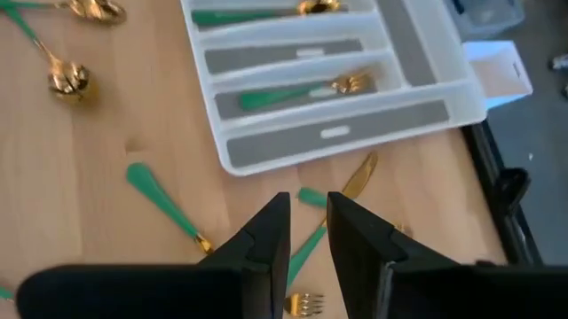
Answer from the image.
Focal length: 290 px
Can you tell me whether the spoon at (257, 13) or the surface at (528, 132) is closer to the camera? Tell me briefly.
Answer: Closer: the spoon at (257, 13)
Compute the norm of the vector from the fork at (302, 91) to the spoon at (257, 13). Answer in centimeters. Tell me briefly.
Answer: Looks like 12.5 cm.
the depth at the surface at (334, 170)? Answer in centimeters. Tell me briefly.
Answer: Roughly 37.3 cm.
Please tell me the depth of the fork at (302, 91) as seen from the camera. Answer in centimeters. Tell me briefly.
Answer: 38.0 cm from the camera.
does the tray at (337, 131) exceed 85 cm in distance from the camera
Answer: no
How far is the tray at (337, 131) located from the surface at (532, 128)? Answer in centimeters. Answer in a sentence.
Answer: My estimate is 226.5 cm.
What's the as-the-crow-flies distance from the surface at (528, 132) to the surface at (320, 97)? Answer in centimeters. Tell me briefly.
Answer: Best guess: 223.1 cm.
